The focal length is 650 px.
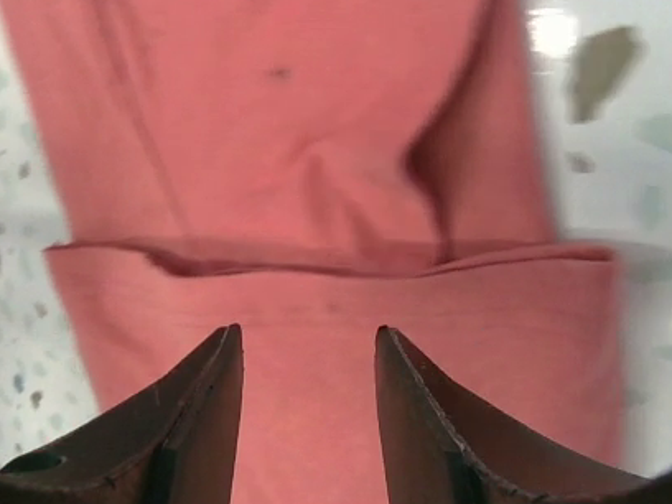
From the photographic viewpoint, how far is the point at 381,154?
0.668ft

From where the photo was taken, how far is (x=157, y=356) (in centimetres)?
28.6

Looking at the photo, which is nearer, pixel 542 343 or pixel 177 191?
pixel 542 343

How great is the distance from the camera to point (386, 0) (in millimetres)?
189

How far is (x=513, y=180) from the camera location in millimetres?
181

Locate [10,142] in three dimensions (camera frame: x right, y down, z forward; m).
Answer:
(-0.177, -0.060, 0.345)

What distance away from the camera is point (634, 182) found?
0.545ft

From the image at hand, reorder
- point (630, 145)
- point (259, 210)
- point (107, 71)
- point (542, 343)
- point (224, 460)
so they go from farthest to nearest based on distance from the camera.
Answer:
point (107, 71) > point (259, 210) > point (542, 343) > point (630, 145) > point (224, 460)

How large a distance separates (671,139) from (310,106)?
0.359 ft

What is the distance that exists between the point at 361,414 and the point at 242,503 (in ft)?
0.274

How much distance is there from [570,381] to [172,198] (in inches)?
6.50

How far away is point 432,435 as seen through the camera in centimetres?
8.4

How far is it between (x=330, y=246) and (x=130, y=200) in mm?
102

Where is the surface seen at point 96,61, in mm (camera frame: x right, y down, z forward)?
(-97, -77, 260)

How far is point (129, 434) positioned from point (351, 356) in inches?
5.71

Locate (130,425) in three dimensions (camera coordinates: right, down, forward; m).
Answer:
(-0.027, 0.023, 0.085)

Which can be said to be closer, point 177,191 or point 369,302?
point 369,302

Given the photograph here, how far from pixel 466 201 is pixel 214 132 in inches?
4.11

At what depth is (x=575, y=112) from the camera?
0.558ft

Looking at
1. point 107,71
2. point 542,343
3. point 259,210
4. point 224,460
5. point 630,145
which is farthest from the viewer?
point 107,71

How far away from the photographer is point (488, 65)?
0.175 meters

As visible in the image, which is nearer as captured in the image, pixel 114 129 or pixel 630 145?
pixel 630 145

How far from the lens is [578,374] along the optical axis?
0.593 feet
